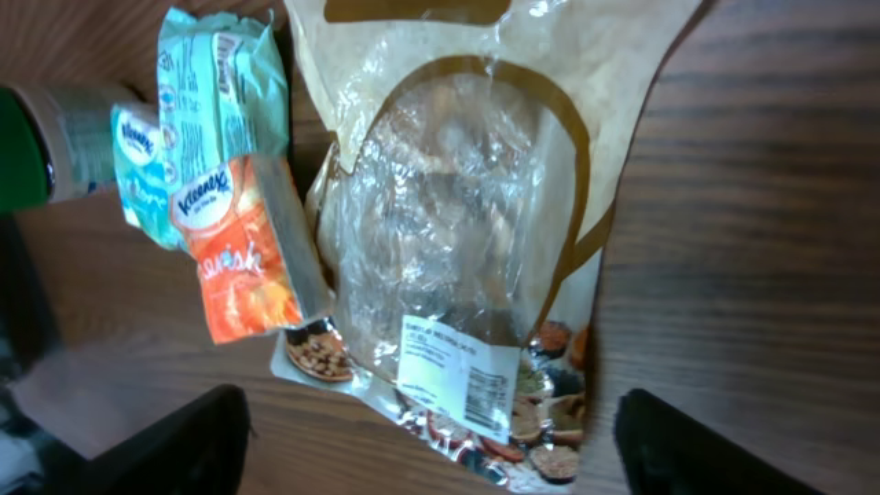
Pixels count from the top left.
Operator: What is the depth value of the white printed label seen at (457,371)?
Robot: 6.6 in.
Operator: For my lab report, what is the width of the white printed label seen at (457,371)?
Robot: 1.8 in.
